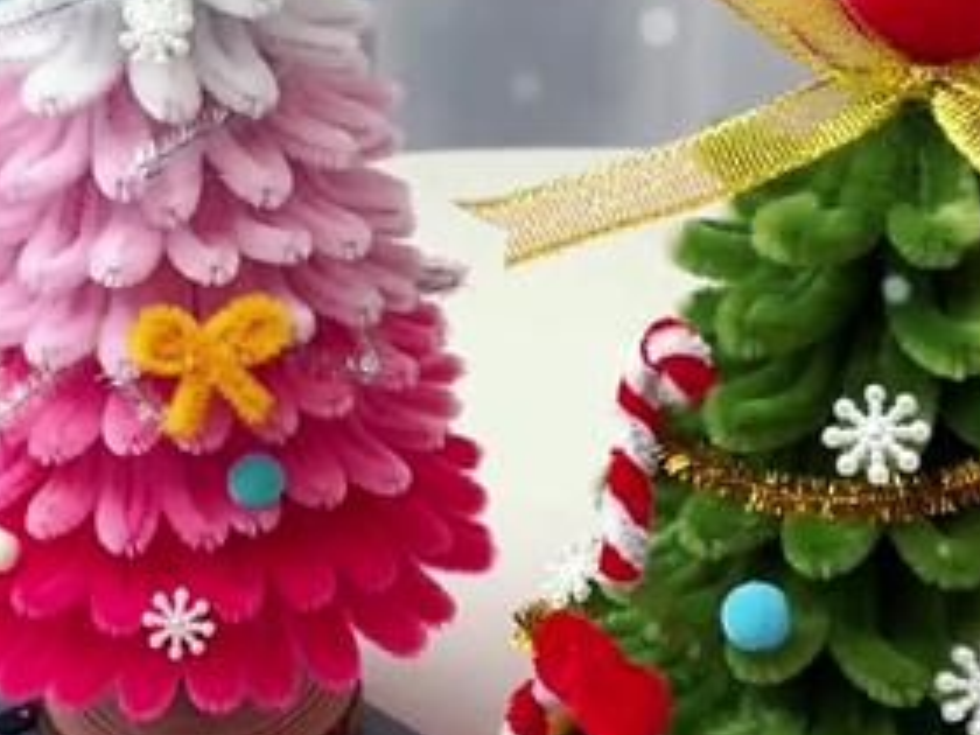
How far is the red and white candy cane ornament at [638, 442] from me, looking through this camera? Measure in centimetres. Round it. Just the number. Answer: 62
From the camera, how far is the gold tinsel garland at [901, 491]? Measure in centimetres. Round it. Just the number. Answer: 60
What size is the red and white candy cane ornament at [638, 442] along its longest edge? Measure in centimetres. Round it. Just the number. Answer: 5
